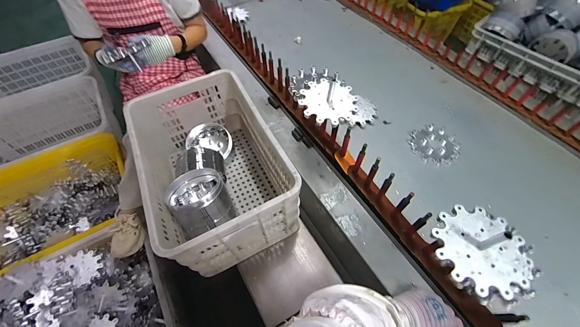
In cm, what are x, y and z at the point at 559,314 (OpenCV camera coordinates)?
(57.7, 32.4, 54.1)

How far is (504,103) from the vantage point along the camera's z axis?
0.836 m

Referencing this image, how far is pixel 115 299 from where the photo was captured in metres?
0.990

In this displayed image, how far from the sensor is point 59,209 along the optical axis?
1.314m

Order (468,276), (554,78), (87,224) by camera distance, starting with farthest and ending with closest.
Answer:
(87,224) > (554,78) > (468,276)

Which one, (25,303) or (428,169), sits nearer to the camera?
(428,169)

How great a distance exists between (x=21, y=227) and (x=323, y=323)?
1701mm

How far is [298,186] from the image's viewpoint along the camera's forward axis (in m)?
0.595

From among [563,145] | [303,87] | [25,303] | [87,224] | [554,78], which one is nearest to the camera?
[303,87]

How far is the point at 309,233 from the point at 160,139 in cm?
62.1

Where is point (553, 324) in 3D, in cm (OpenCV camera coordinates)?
(55.2, 33.8, 53.0)

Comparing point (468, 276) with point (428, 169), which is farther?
point (428, 169)

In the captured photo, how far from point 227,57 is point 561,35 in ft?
4.334

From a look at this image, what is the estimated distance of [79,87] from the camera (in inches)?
70.84

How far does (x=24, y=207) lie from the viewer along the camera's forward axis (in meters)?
1.251

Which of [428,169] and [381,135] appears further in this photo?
[381,135]

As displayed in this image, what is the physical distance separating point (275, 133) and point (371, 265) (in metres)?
0.475

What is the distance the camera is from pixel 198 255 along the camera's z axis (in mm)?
605

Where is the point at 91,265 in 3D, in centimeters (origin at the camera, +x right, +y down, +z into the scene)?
(-80.1, 41.0, 102.0)

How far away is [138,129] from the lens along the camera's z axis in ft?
2.375

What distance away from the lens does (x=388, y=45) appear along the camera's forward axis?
109.1 cm

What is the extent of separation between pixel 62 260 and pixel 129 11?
102.4 centimetres

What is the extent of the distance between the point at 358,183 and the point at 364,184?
0.77 inches
